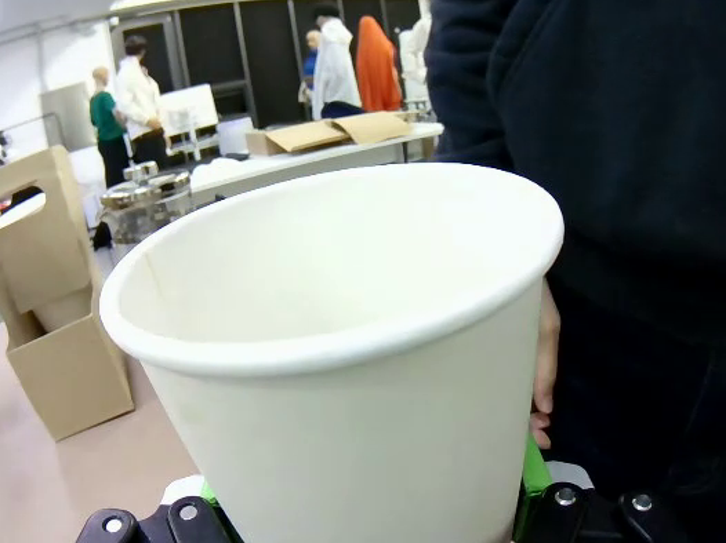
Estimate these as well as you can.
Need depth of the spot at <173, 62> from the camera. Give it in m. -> Its depth is about 5.72m.
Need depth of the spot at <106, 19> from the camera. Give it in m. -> Its depth is about 5.11m.
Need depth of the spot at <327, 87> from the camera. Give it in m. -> Its depth is about 3.42m.
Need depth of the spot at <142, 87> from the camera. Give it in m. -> Its depth is about 3.65m.
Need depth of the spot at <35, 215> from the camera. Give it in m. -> Its depth is about 0.38m.
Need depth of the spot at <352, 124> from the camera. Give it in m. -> Its depth is about 1.75m.
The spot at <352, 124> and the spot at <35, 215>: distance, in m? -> They're about 1.47m apart.
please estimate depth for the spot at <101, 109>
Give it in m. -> Looks like 4.03m.
